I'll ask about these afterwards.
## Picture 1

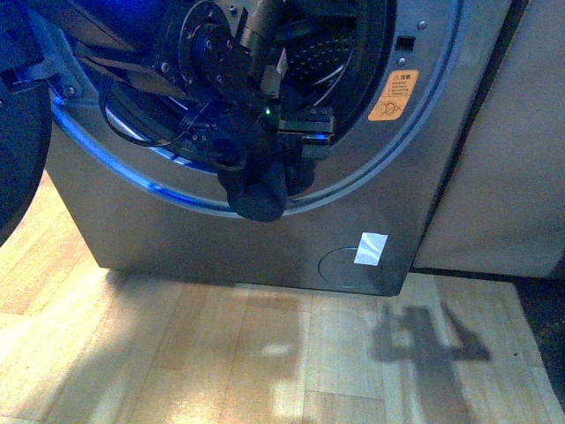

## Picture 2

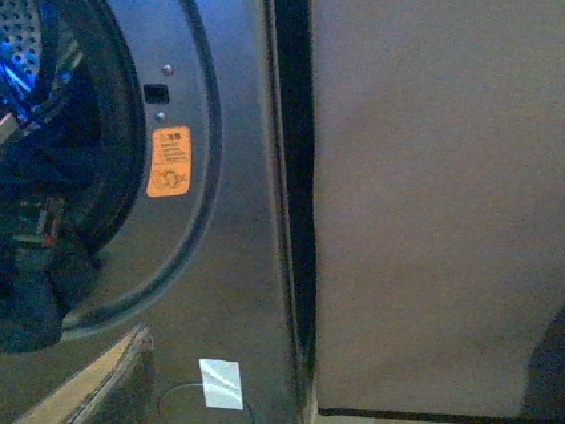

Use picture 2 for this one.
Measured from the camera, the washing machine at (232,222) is 45.8 cm away.
